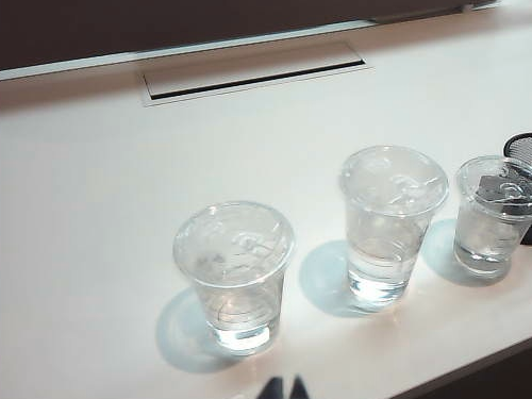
Given the gripper's current pointing direction, how far ahead of the fingertips is the cup at [233, 249]? Answer: about 0.255 meters
How far sideways must you move the gripper to be aligned with the cup at [233, 249]? Answer: 0.073 meters left
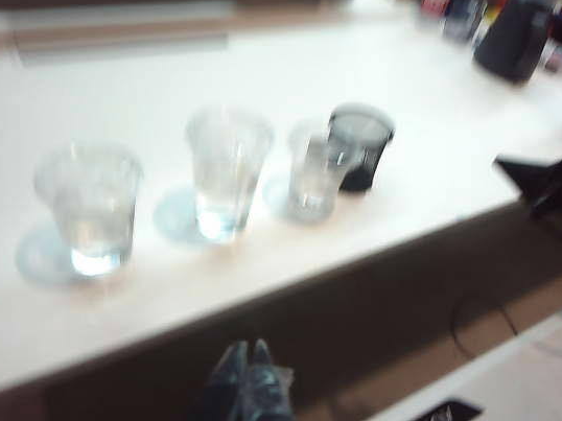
Given the gripper's current pointing direction, how far ahead of the fingertips is the cup at [86, 182]? Answer: about 0.322 meters
How far sideways must you move the gripper to be aligned with the cup at [86, 182]? Answer: 0.192 meters left
